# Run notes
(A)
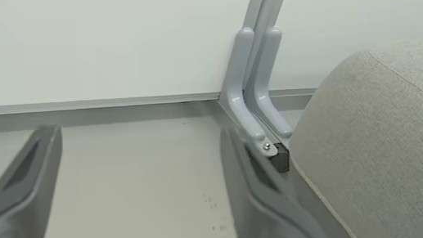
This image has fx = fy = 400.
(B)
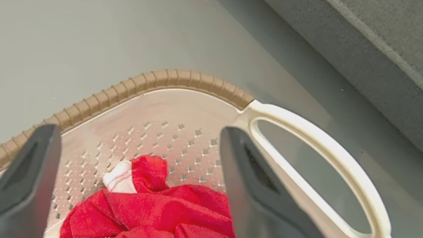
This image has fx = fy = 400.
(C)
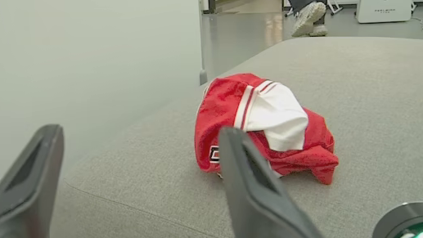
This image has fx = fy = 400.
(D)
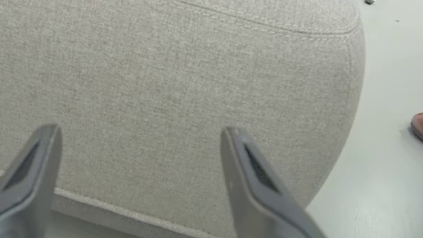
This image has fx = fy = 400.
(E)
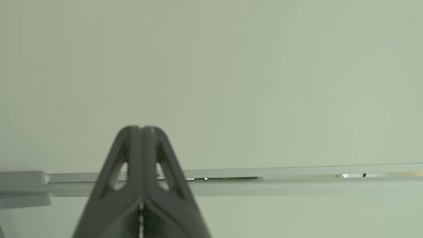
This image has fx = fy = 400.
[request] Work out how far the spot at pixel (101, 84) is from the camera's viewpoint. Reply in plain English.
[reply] Maybe 0.765 m.
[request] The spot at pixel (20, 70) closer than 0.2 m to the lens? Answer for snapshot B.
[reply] No
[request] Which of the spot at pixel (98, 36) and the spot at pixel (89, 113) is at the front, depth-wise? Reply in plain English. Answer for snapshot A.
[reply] The spot at pixel (98, 36) is nearer the lens.
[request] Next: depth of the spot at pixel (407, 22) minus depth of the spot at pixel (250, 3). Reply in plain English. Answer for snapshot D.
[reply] Depth difference is 1.119 m.
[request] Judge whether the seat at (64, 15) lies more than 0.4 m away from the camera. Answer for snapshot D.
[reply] No
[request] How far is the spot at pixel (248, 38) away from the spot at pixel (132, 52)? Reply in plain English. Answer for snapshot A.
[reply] Just about 0.242 m.
